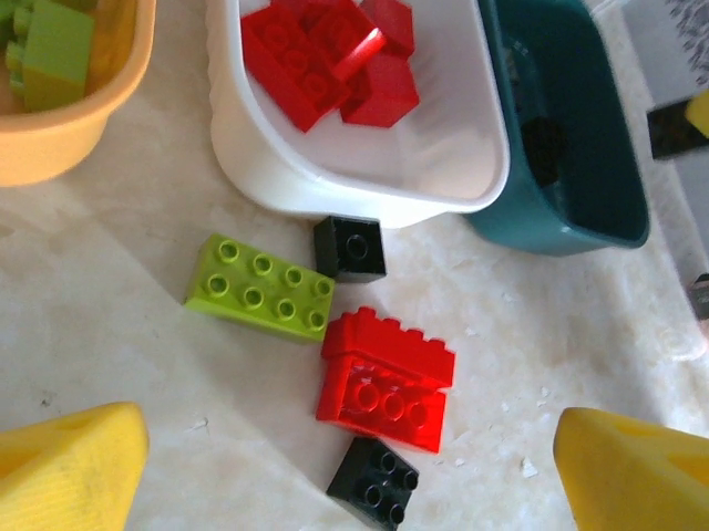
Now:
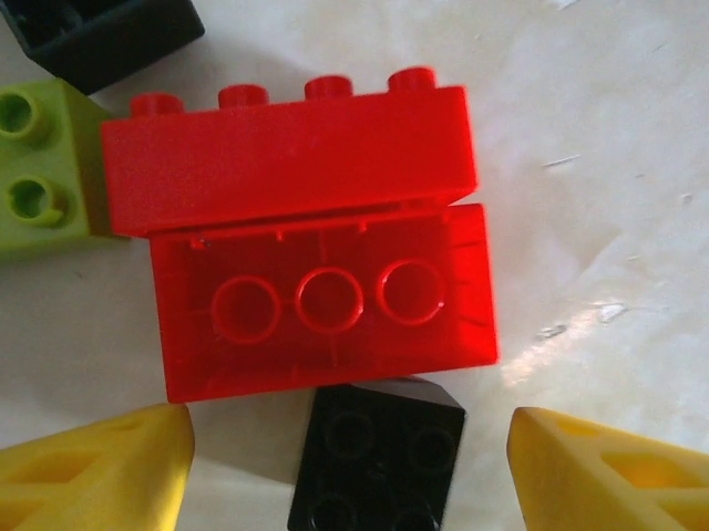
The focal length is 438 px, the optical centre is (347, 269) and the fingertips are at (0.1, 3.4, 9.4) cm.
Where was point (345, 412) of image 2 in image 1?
[388, 452]
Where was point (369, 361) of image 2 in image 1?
[399, 435]
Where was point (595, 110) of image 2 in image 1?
[470, 377]
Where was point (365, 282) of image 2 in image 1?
[405, 404]
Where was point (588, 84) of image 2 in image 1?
[470, 367]
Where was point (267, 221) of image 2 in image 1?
[386, 367]
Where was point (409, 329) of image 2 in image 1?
[412, 429]
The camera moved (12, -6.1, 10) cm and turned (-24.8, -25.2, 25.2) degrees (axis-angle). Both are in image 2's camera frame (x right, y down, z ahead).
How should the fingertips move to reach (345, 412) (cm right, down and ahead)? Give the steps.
Match in image 1: (388, 452)
Lens distortion: small
Corrected for the turn = (388, 452) rotated by (24.8, 25.2, -25.2) degrees = (634, 185)
Shift in x = 634 − 345 = 289 px
Pixels from centre = 634 − 347 = 287 px
Depth = (focal length × move right − pixels from centre × move ahead) / shift = (438 × 12 − 287 × 10) / 289 = (5256 − 2870) / 289 = 2386 / 289 = 8.3 cm
Right of the camera = (x − centre x) × depth / focal length = (345 − 347) × 8.3 / 438 = 0.0 cm
Down from the camera = (y − centre y) × depth / focal length = (412 − 269) × 8.3 / 438 = 2.7 cm
Offset = (right, down, depth) − fingertips = (0.0, 2.7, 8.3) − (0.1, 3.4, 9.4) = (-0.1, -0.7, -1.1) cm
Would the fingertips close on that exact spot? maybe
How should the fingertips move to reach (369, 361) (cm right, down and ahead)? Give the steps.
Match in image 1: (399, 435)
Lens distortion: small
Corrected for the turn = (399, 435) rotated by (24.8, 25.2, -25.2) degrees = (643, 163)
Shift in x = 643 − 369 = 274 px
Pixels from centre = 643 − 347 = 296 px
Depth = (focal length × move right − pixels from centre × move ahead) / shift = (438 × 12 − 296 × 10) / 274 = (5256 − 2960) / 274 = 2296 / 274 = 8.4 cm
Right of the camera = (x − centre x) × depth / focal length = (369 − 347) × 8.4 / 438 = 0.4 cm
Down from the camera = (y − centre y) × depth / focal length = (361 − 269) × 8.4 / 438 = 1.8 cm
Offset = (right, down, depth) − fingertips = (0.4, 1.8, 8.4) − (0.1, 3.4, 9.4) = (0.3, -1.6, -1.0) cm
Would the fingertips close on that exact spot? no
